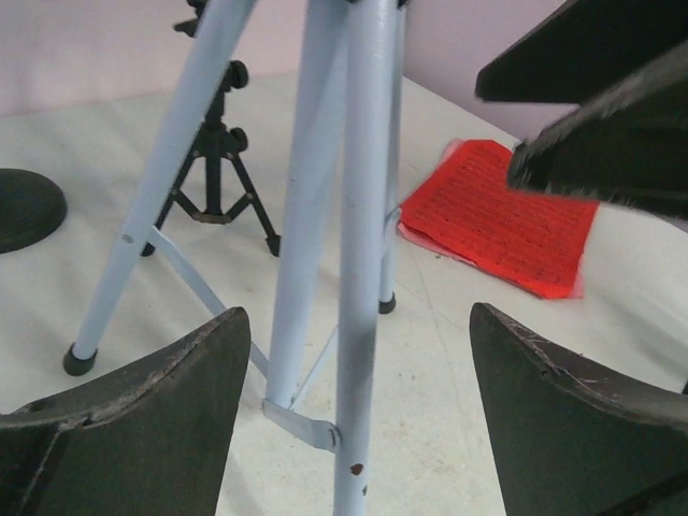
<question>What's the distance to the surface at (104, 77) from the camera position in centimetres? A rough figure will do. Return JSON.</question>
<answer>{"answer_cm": 60}</answer>
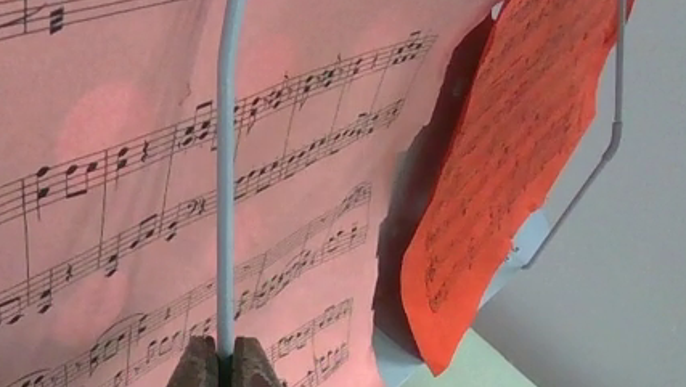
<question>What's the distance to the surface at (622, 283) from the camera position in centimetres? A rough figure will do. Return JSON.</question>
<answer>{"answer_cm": 89}</answer>
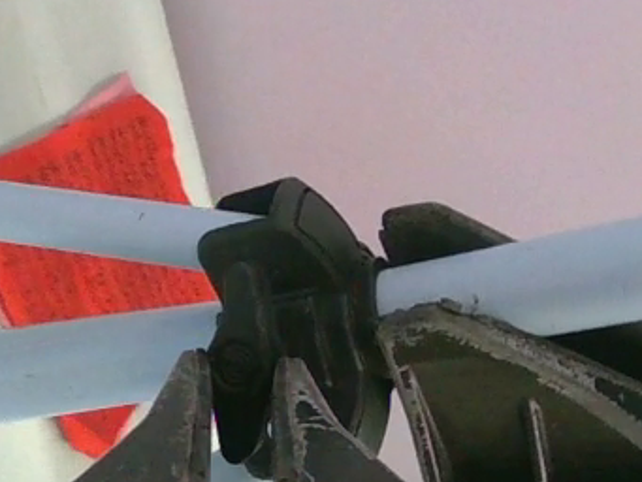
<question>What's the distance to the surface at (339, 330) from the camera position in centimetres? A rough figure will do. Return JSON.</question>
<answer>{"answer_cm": 15}</answer>
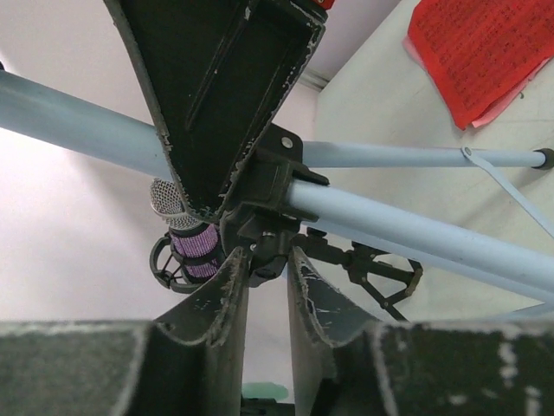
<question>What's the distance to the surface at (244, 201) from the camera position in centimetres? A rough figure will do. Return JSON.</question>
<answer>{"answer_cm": 14}</answer>
